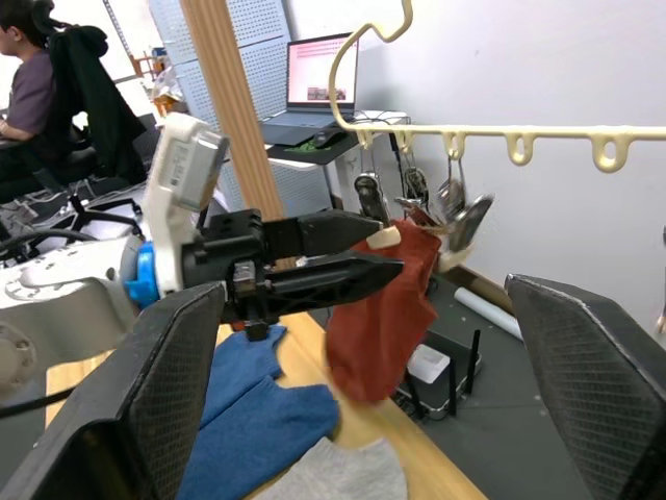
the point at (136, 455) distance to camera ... 62 mm
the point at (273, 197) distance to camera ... 560 mm
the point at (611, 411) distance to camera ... 67 mm
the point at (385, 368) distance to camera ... 355 mm
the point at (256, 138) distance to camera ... 513 mm
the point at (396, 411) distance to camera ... 388 mm
